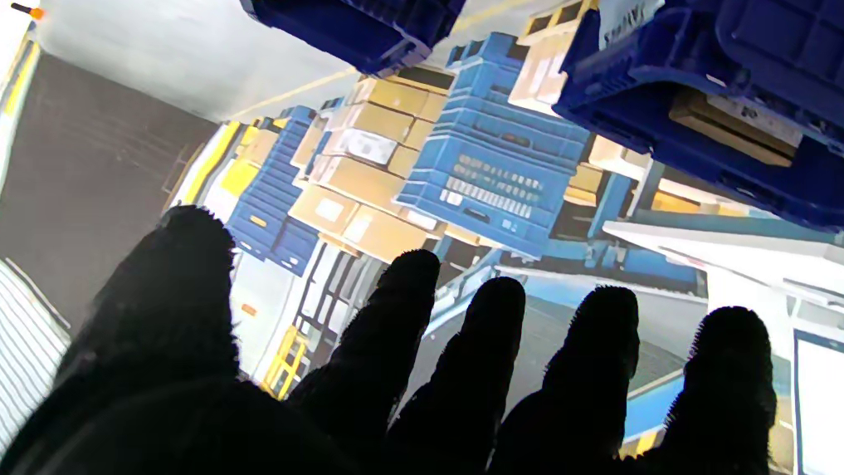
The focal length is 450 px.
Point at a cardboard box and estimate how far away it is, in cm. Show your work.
Pixel: (730, 126)
Edges: (677, 98), (794, 150)
Size in pixels = √((794 - 677)² + (150 - 98)²) = 128 px
Actual size ≈ 10.6 cm
Distance = focal length · actual size / size in pixels = 450 · 10.6 / 128 = 37.3 cm
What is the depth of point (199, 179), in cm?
69.3
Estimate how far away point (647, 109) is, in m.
0.416
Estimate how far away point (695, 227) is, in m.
0.468
